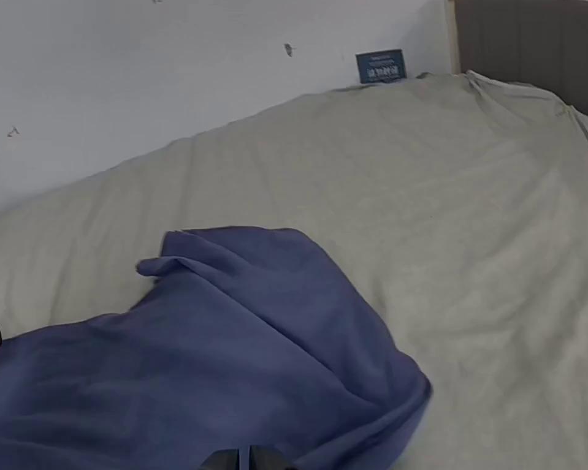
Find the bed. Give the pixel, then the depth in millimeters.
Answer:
(485, 261), 346 millimeters

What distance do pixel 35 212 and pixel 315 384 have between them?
0.980 m

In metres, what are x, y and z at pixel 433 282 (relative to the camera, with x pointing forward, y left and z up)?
(0.336, -0.142, -0.044)

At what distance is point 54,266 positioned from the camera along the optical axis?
1.681 feet

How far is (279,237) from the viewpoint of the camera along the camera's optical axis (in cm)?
41.9

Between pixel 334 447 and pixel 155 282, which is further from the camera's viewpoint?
pixel 155 282

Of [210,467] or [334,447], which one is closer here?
[210,467]

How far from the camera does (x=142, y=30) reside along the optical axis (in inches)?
36.38

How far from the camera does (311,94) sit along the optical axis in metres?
1.149

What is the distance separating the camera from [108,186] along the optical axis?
31.92 inches

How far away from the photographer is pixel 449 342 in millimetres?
276

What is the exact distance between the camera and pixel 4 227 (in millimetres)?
829

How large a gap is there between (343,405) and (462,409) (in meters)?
0.094

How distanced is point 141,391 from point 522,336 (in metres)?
0.339

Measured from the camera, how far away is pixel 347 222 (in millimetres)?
446

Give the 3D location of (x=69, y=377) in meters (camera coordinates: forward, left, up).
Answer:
(0.277, 0.223, -0.135)

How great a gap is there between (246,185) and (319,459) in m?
0.469

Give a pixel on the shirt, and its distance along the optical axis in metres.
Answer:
(179, 375), 0.267 metres

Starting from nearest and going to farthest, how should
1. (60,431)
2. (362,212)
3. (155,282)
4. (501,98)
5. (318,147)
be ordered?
(60,431) → (155,282) → (362,212) → (318,147) → (501,98)
